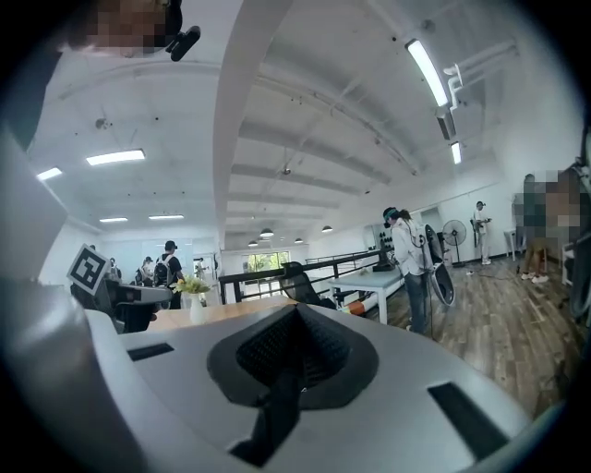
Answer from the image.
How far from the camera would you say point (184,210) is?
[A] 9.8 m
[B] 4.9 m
B
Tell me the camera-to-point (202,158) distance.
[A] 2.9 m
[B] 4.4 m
A
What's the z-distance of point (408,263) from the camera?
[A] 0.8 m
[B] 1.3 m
B
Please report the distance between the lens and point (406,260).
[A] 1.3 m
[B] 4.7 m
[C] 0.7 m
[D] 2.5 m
A
